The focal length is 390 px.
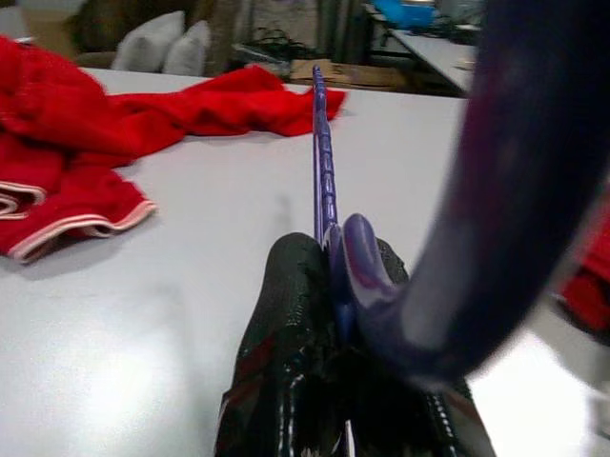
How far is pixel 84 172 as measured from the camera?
1.143 ft

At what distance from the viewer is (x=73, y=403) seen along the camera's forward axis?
19.0cm

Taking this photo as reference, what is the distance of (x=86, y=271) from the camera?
26.3 cm

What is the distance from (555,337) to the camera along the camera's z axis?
0.838 feet

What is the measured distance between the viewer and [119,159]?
383 mm

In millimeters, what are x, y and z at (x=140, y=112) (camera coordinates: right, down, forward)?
(-178, -123, 420)

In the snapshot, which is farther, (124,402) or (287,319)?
(124,402)

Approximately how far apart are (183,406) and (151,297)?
3.17 inches

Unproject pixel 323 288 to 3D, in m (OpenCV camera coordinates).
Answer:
(0.003, 0.012, 0.071)

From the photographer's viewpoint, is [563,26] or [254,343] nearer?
[563,26]

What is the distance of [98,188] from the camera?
31.8 centimetres

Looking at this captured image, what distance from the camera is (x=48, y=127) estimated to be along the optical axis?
1.090 feet

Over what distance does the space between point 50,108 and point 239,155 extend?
17.8 centimetres

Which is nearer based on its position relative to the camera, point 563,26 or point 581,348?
point 563,26

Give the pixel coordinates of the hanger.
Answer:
[324, 171]

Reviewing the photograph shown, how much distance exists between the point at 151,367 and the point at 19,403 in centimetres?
5.9

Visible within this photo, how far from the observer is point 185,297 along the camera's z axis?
0.253 meters

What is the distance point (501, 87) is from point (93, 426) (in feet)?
0.704
